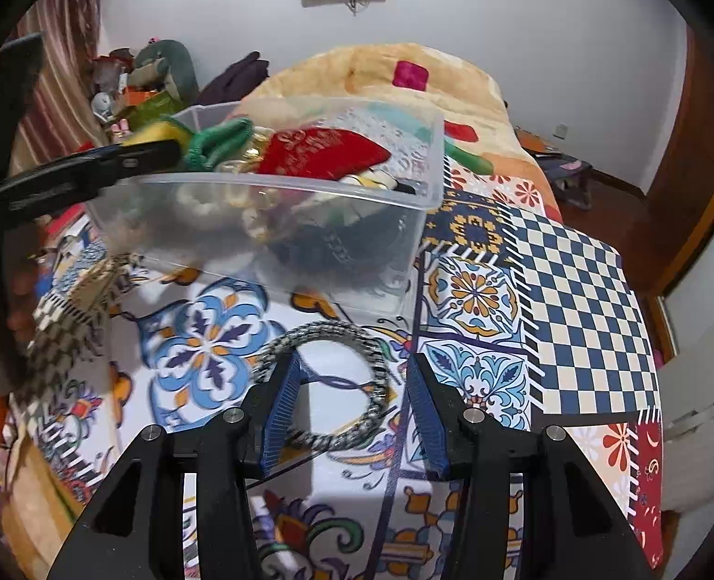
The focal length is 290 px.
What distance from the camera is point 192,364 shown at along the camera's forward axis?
129 mm

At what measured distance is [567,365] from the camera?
0.13 m

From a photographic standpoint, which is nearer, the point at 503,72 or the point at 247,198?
the point at 247,198

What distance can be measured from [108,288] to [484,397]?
26.7 centimetres

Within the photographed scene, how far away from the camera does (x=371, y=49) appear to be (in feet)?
1.84

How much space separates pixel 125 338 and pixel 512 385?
22.8 cm

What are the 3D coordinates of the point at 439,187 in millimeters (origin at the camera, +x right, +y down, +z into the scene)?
(32, -39, 101)

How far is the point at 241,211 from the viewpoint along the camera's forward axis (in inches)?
4.65

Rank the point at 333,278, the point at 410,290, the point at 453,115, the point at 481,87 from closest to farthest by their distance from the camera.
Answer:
1. the point at 333,278
2. the point at 410,290
3. the point at 453,115
4. the point at 481,87

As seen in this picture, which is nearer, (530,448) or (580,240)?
(530,448)

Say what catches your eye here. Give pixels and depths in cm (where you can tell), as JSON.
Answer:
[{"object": "grey braided ring", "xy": [336, 383]}, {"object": "bin", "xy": [285, 216], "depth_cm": 11.5}, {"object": "patchwork tile-pattern cover", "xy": [567, 286], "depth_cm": 17.1}]

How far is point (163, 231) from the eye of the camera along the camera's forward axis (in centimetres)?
14.7

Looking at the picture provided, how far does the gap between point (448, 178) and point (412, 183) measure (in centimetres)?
4.6

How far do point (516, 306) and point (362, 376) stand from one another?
106 mm

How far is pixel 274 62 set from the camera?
3.882ft

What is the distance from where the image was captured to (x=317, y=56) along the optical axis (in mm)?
607

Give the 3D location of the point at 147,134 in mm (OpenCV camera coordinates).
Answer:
(-127, -96, 120)

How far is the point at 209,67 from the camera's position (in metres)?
1.17
